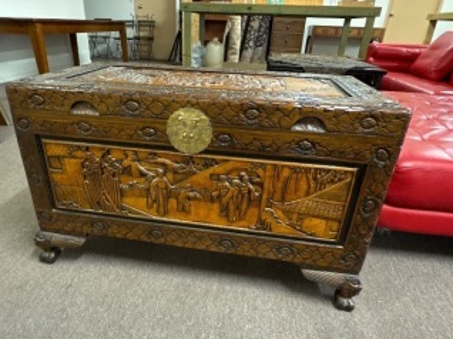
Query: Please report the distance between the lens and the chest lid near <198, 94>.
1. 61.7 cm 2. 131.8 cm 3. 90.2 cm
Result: 3
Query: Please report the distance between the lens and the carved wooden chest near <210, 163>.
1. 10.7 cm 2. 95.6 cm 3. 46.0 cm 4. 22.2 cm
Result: 2
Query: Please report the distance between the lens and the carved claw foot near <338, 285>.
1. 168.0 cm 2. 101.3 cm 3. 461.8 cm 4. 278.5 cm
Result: 2
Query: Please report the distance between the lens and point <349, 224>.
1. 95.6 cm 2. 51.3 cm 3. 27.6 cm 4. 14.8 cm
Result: 1
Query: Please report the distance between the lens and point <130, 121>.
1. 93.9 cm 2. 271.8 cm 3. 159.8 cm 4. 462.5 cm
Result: 1
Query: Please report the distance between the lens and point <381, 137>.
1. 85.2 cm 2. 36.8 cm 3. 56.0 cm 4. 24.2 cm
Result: 1
